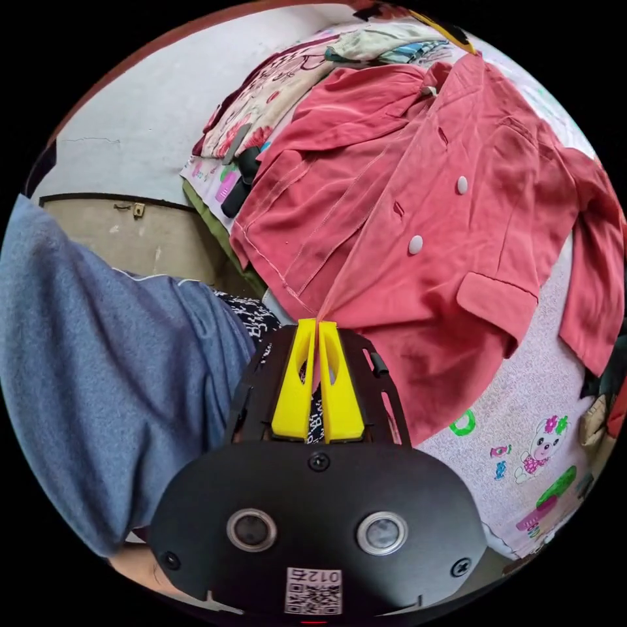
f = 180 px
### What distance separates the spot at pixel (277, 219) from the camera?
39.7 cm or so.

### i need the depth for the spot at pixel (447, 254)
I'd estimate 22.7 cm.

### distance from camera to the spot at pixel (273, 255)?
Roughly 42.8 cm.

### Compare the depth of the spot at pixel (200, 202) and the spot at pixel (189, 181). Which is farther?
The spot at pixel (189, 181) is the farther one.

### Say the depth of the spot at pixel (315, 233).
Maybe 35.3 cm.

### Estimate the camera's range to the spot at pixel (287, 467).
Roughly 4.2 cm.

